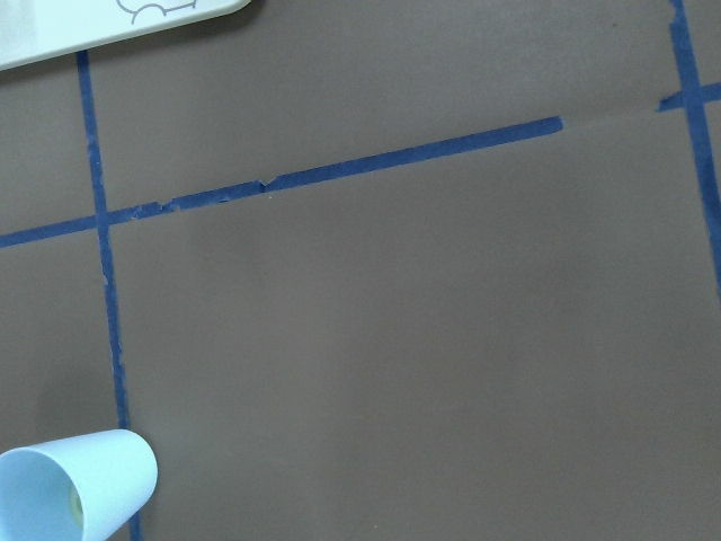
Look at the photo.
estimated depth of the spot at column 649, row 372: 11.8 in
the spot at column 522, row 17 depth estimate: 12.7 in
distance from the spot at column 341, row 493 to the spot at column 482, row 348: 5.1 in
